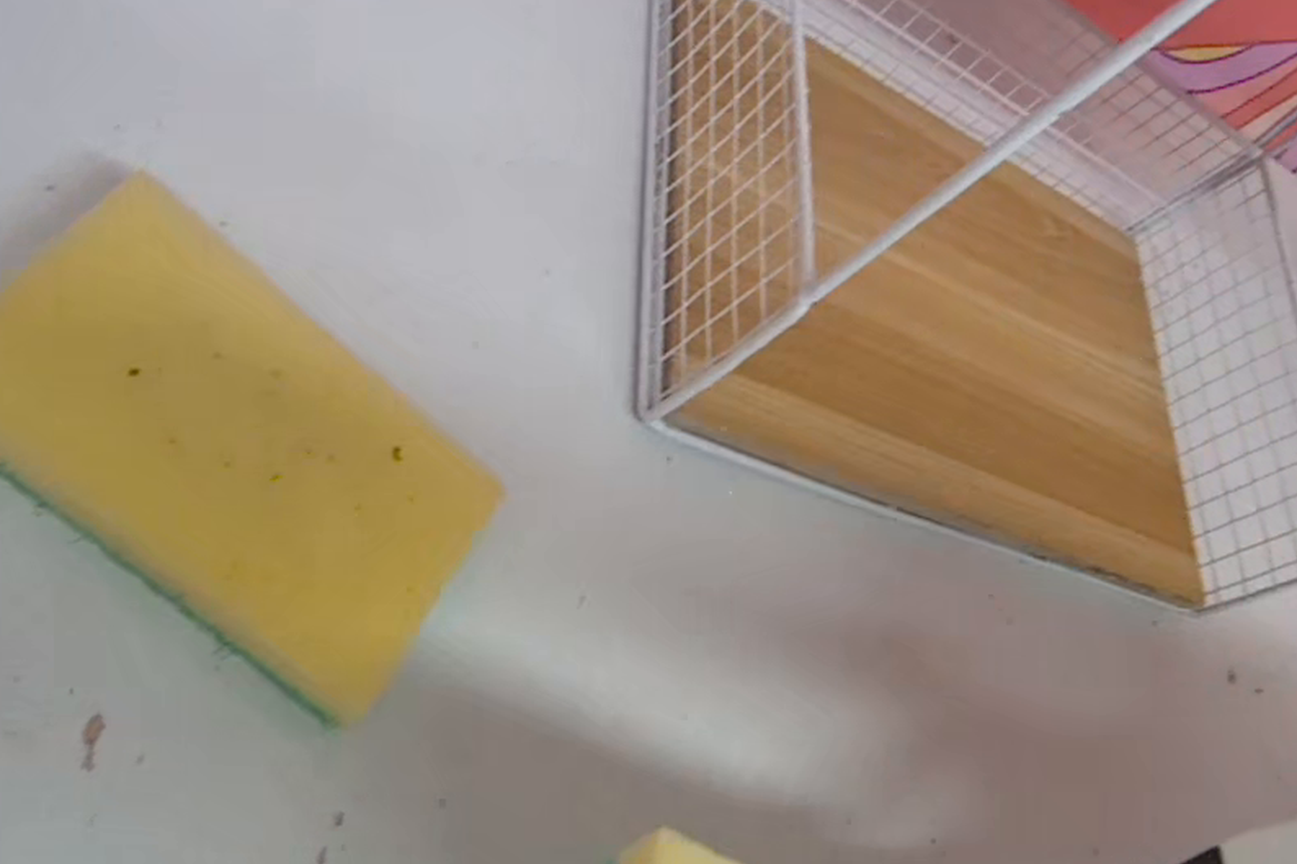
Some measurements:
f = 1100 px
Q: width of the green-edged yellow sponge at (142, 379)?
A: 6.8 centimetres
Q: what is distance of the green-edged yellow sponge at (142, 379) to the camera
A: 24.5 centimetres
